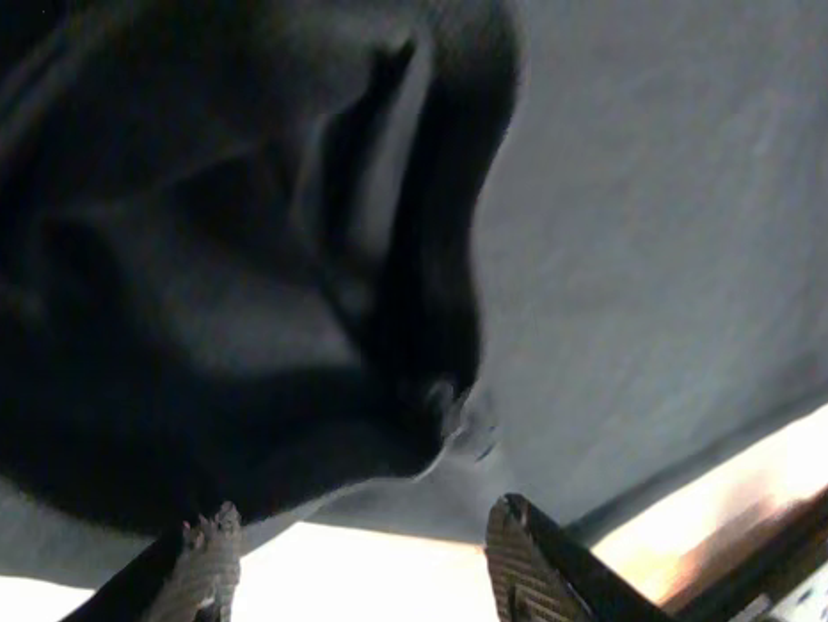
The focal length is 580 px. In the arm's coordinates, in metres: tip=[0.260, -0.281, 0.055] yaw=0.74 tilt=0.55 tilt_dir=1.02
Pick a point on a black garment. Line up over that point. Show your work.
Black garment: pixel (201, 329)
Where the gripper would land: (237, 389)
Offset right in the image ≈ -0.008 m
Offset up in the image ≈ 0.017 m
Image right, in the arm's axes = (cos(yaw), sin(yaw)) = (cos(0.74), sin(0.74)) = (0.738, 0.674)
Image up, in the arm's axes = (-sin(yaw), cos(yaw)) = (-0.674, 0.738)
Move = offset right × image right + offset up × image up = -0.008 × (0.738, 0.674) + 0.017 × (-0.674, 0.738) = (-0.017, 0.007) m
New position = tip + move = (0.260, -0.281) + (-0.017, 0.007) = (0.243, -0.274) m
Distance to move = √((-0.017)² + 0.007²) = 0.018 m
Lined up already (within 0.02 m)? 0.018 < 0.02, so yes
